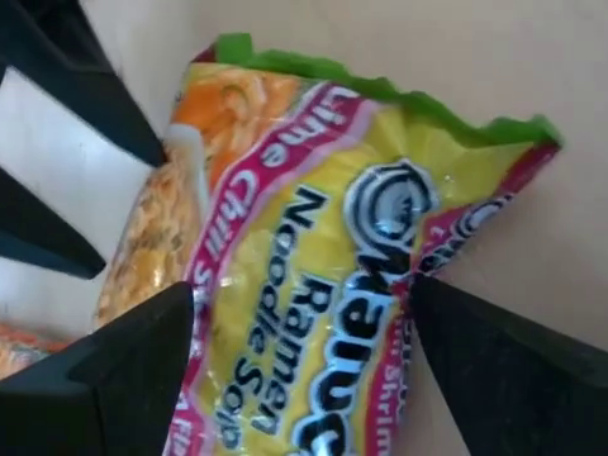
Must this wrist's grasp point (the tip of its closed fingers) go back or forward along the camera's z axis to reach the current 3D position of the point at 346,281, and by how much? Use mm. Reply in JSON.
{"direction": "back", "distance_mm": 20}

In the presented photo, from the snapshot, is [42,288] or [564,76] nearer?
[564,76]

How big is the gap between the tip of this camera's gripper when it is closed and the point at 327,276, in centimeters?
2.2

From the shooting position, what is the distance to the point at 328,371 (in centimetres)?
9.0

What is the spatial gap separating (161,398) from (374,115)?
0.072 m

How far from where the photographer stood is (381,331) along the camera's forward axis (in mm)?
91

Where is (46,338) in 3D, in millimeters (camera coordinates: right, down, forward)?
(-134, 58, 202)

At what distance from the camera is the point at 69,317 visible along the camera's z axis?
7.61 inches

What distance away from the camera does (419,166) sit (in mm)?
91

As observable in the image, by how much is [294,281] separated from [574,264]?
0.060 metres

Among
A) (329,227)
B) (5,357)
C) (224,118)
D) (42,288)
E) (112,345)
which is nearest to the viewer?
(112,345)

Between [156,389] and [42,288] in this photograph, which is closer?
[156,389]

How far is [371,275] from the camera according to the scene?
0.294 ft

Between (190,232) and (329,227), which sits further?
(190,232)

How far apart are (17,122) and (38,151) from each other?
0.043 metres

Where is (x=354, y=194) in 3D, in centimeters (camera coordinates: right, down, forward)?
(1.0, -0.7, 9.0)

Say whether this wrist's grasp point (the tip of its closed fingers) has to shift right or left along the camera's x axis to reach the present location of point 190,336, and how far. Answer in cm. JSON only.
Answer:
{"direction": "left", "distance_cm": 2.5}

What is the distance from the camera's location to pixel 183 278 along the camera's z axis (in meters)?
0.112

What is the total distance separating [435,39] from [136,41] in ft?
0.465

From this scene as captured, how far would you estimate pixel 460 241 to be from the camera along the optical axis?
9.7cm

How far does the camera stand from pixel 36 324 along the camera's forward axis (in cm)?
21.0

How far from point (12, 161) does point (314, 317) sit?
0.254 metres

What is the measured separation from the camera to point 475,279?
10.2cm

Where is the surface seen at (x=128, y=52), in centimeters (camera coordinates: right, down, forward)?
(-8.4, -8.4, 19.0)

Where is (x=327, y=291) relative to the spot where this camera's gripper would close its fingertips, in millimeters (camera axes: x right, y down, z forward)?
(4, -5, -20)

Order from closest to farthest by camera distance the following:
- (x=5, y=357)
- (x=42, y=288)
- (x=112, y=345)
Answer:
1. (x=112, y=345)
2. (x=5, y=357)
3. (x=42, y=288)

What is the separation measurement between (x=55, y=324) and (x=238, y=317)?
153 mm
